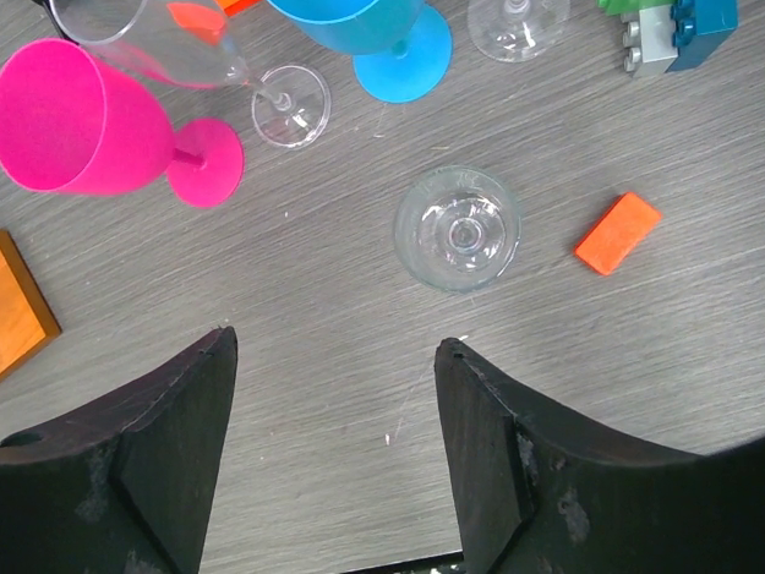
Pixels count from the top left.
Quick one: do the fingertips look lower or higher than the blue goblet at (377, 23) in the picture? lower
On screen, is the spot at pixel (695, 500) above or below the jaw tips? below
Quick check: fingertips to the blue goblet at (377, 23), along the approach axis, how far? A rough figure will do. 17 centimetres
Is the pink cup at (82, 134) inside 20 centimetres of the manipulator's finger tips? no
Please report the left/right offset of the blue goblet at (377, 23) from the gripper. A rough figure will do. right by 2 centimetres
